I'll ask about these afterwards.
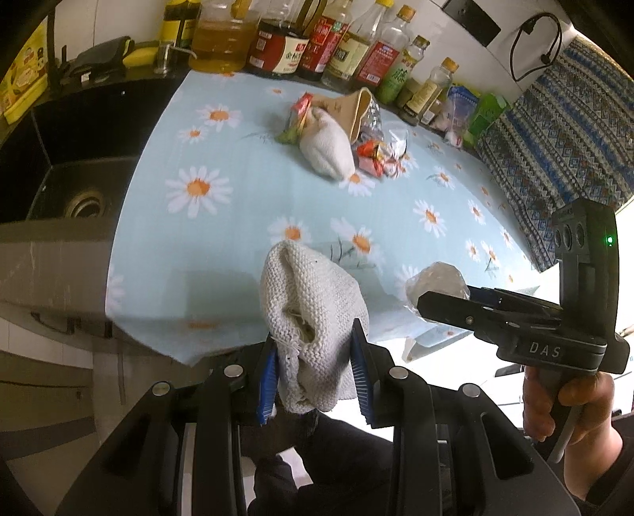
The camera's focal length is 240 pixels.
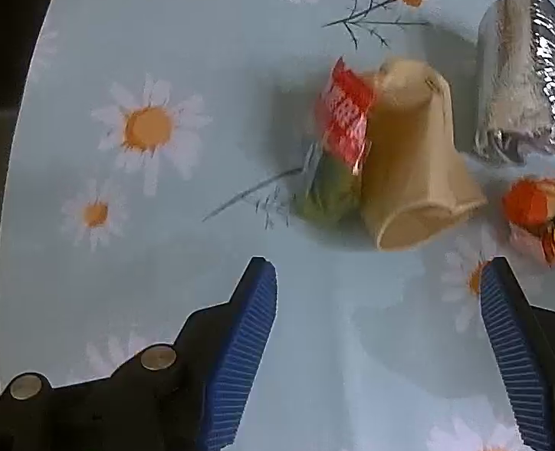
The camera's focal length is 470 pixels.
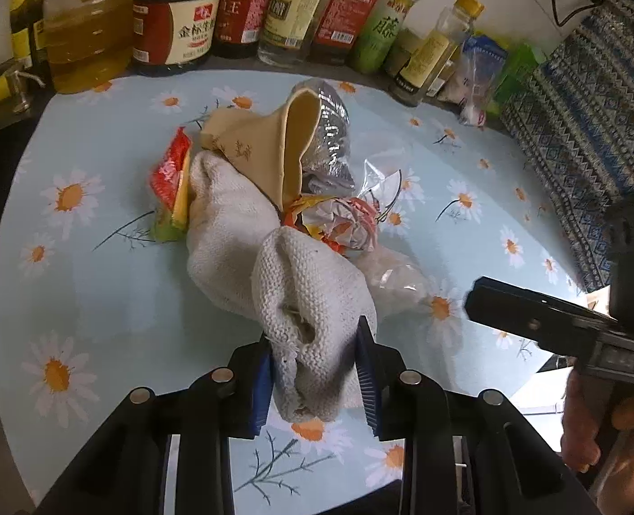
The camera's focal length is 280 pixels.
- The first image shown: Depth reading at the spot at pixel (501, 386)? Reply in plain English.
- Its depth is about 1197 millimetres.
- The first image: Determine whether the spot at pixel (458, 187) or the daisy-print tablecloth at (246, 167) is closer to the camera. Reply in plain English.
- The daisy-print tablecloth at (246, 167) is nearer the lens.
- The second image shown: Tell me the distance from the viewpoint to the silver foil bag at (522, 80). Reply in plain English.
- The silver foil bag at (522, 80) sits about 206 millimetres away.
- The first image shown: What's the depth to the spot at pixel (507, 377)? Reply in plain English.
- Approximately 1336 millimetres.
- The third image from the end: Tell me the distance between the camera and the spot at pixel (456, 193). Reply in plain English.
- That's 410 millimetres.
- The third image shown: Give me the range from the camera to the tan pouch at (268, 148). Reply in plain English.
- Estimated at 145 millimetres.
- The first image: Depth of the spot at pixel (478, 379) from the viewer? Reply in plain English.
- The camera is 1353 millimetres from the spot at pixel (478, 379).
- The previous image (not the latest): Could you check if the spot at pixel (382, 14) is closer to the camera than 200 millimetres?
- no
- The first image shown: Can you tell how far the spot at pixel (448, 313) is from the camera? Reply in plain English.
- I'd estimate 138 millimetres.
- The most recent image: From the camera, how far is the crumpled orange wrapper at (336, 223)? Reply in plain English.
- Depth: 170 millimetres.
